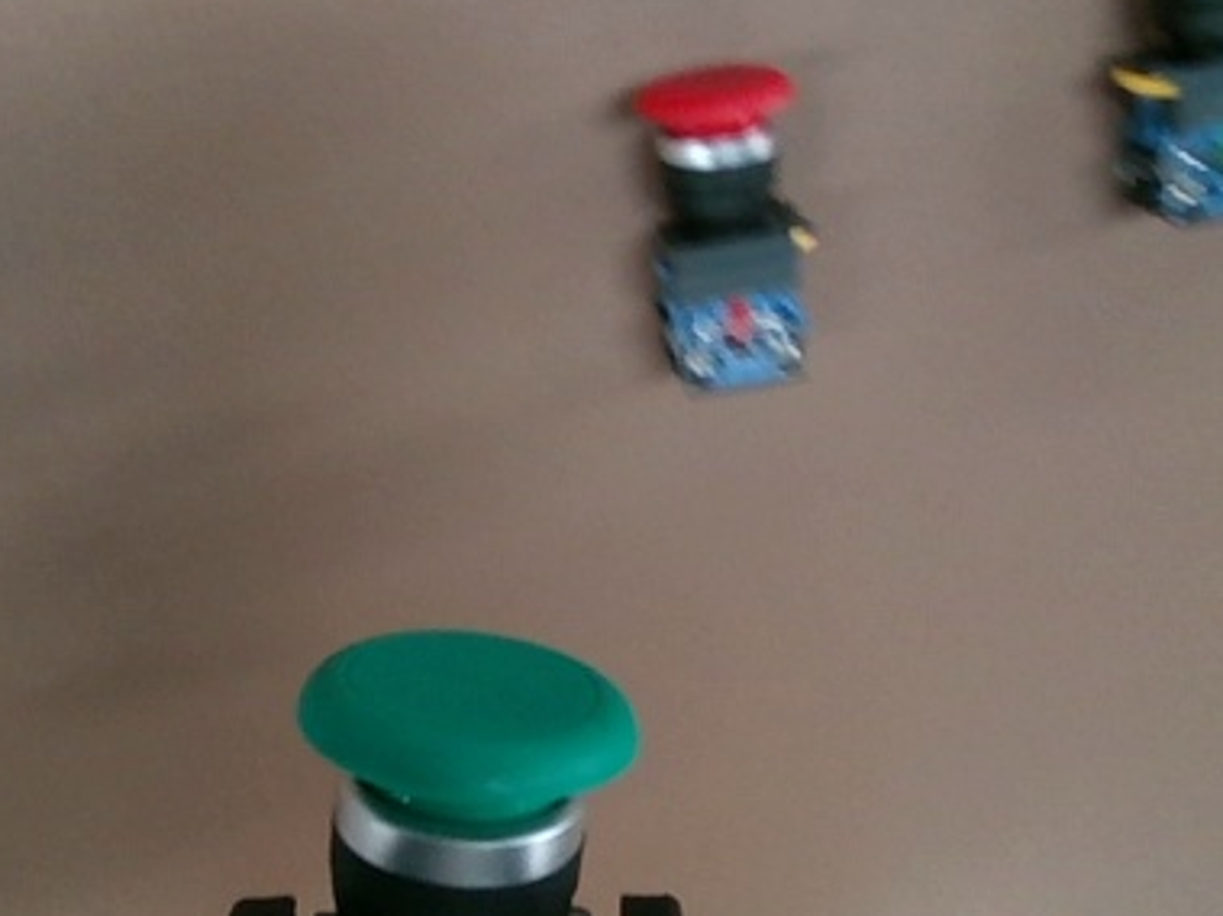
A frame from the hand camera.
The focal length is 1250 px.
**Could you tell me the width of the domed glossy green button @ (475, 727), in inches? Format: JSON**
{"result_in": 1.3}

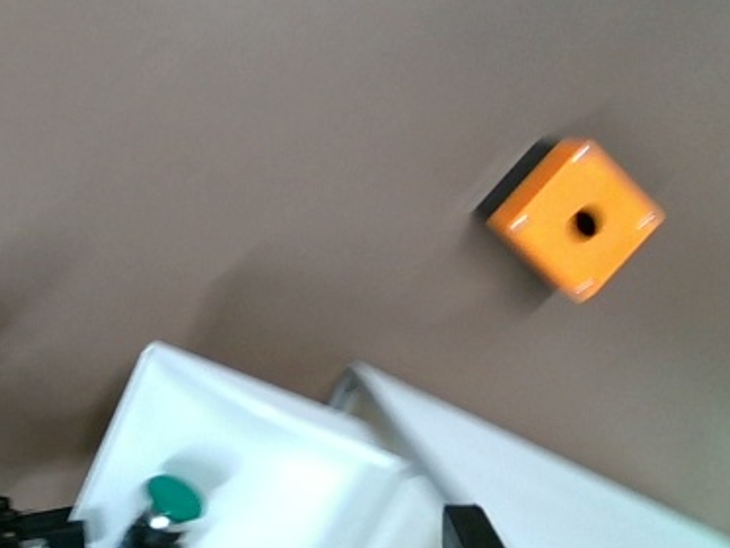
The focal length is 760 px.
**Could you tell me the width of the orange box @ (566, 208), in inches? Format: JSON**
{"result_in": 3.9}

